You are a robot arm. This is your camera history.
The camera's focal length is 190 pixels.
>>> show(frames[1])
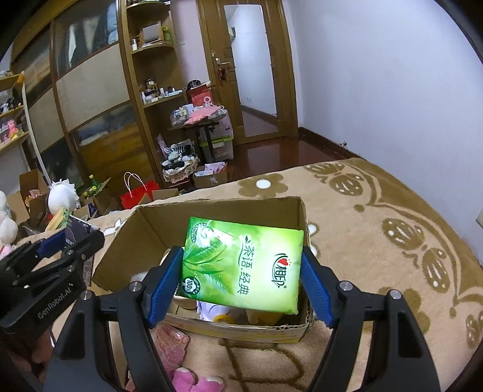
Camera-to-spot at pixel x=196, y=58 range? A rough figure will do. ~1369 mm
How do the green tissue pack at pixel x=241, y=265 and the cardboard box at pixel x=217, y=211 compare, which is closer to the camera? The green tissue pack
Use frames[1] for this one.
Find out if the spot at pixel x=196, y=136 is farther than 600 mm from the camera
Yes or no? Yes
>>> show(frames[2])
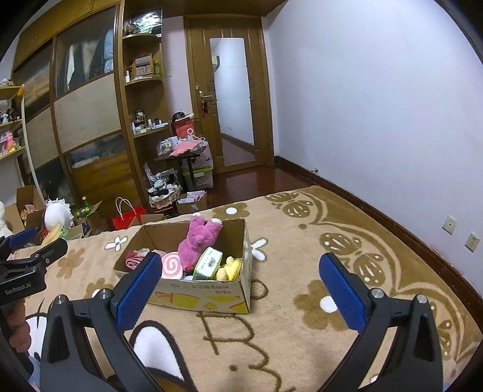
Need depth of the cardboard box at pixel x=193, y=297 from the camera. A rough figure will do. ~263 mm
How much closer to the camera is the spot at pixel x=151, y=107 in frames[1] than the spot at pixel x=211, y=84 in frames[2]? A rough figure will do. 539 mm
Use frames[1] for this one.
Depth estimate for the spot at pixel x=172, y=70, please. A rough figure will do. ~1145 mm
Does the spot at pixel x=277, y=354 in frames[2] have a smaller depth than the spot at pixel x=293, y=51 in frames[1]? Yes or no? Yes
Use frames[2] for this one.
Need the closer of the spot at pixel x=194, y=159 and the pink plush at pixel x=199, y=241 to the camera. The pink plush at pixel x=199, y=241
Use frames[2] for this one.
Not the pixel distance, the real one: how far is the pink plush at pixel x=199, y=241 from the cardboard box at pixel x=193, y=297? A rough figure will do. ~99 mm
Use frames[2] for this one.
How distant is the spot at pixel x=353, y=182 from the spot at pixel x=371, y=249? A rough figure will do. ~1078 mm
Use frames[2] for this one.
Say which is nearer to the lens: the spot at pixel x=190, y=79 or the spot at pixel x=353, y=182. The spot at pixel x=353, y=182
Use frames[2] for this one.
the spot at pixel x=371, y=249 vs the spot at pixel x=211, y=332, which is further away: The spot at pixel x=371, y=249
